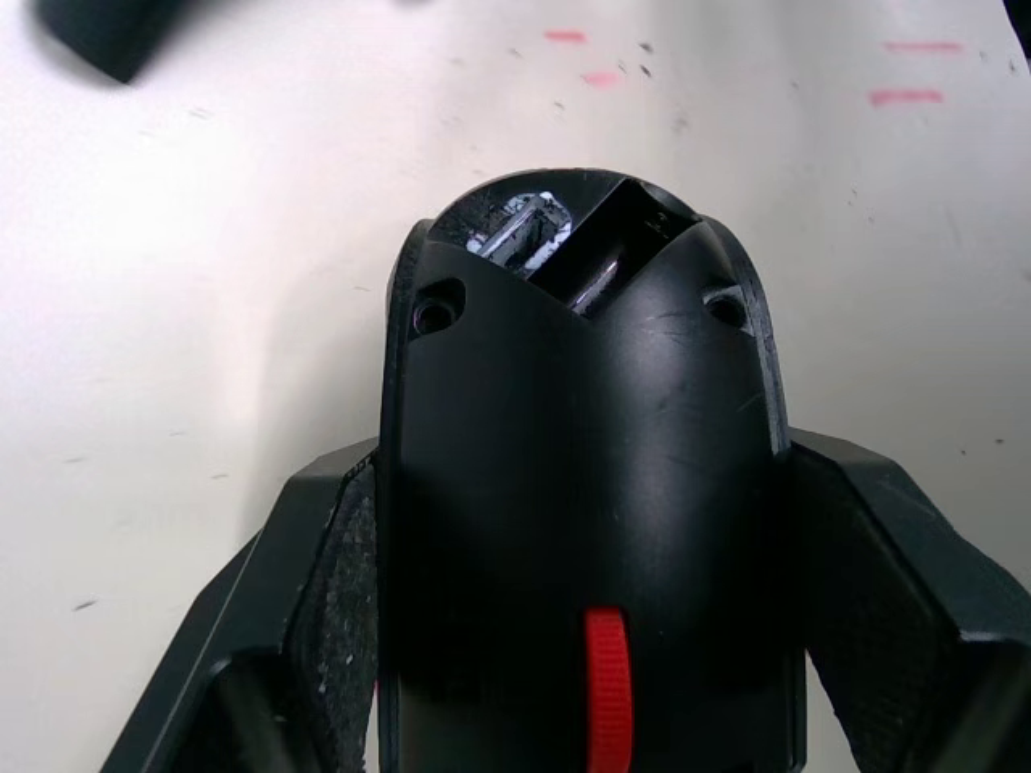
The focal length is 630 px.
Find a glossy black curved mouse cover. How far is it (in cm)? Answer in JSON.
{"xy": [585, 438], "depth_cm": 8.1}
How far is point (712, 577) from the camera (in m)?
0.077
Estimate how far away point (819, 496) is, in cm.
7.7
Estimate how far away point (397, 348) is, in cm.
8.7
